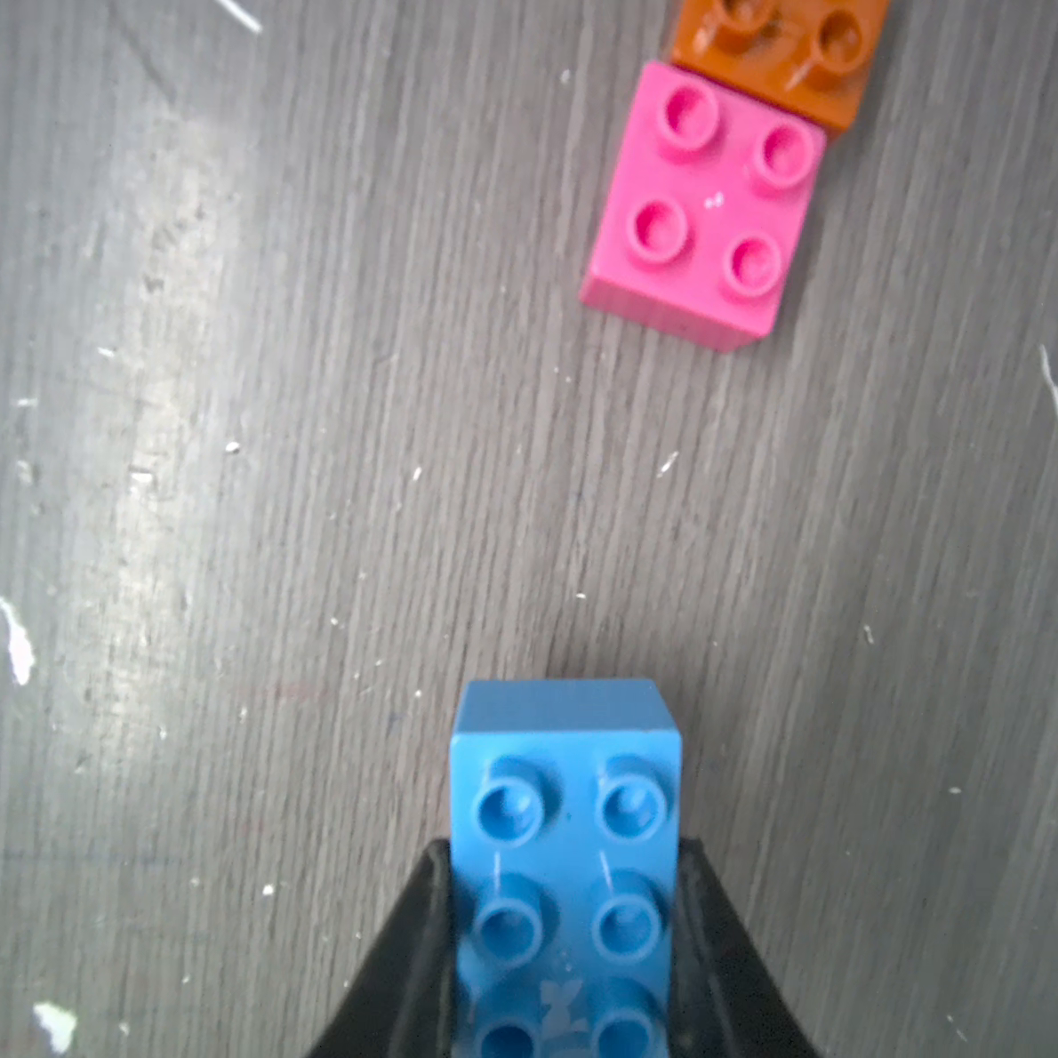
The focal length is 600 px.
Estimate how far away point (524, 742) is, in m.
0.076
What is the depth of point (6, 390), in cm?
10.6
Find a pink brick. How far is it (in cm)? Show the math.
Location: (709, 193)
Edges: (613, 184), (798, 238)
Span in the image = √((798 - 613)² + (238 - 184)²) = 193 px
Physical span ≈ 3.1 cm
Depth = focal length · physical span / span in the image = 600 · 3.1 / 193 = 9.6 cm
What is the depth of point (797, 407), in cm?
12.0
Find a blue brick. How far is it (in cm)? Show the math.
Location: (567, 752)
Edges: (452, 869), (675, 869)
Span in the image = 675 - 452 = 223 px
Physical span ≈ 2.9 cm
Depth = focal length · physical span / span in the image = 600 · 2.9 / 223 = 7.8 cm
